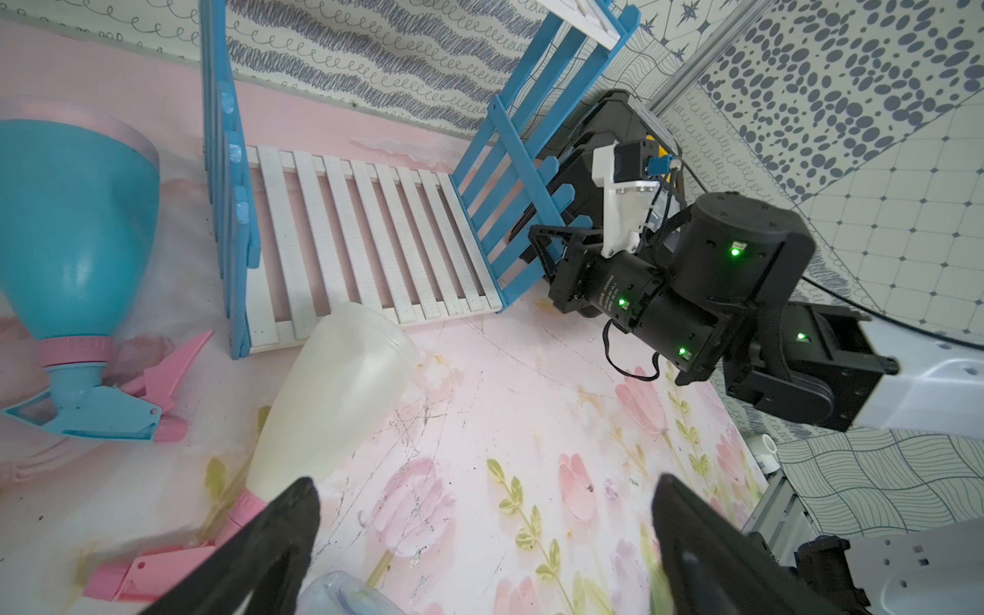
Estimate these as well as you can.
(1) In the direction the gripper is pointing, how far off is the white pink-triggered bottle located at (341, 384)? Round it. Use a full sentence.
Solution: Counting only the direction the gripper points, the white pink-triggered bottle located at (341, 384) is ahead of the jaw tips by 13 centimeters.
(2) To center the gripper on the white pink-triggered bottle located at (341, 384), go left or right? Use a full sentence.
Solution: In this image, the white pink-triggered bottle located at (341, 384) sits on the gripper's left.
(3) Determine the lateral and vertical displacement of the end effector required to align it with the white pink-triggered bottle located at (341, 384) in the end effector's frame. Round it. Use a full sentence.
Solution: To line the gripper up with the white pink-triggered bottle located at (341, 384) in its own frame, it should move 10 centimeters left and 7 centimeters down.
